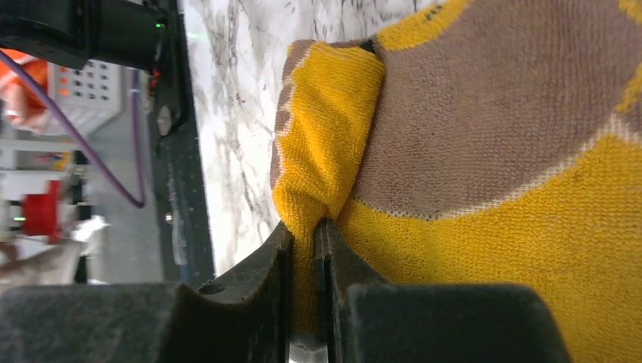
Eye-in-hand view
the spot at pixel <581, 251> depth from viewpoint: 0.088 m.
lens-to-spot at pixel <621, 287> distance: 0.082 m.
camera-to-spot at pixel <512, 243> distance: 0.099 m.
